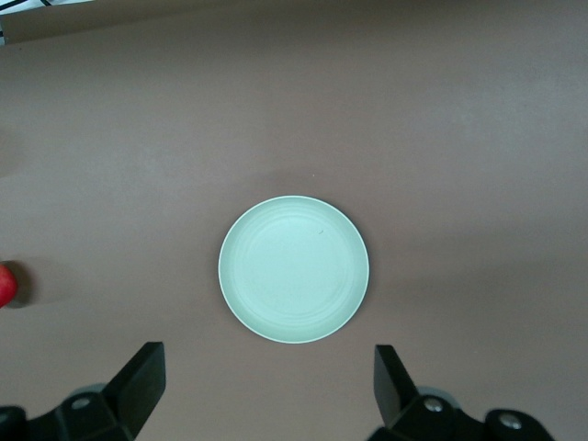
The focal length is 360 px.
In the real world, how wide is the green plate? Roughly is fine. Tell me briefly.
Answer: The green plate is approximately 23 centimetres in width.
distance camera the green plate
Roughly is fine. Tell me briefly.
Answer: From where the picture was taken, the green plate is about 56 centimetres away.
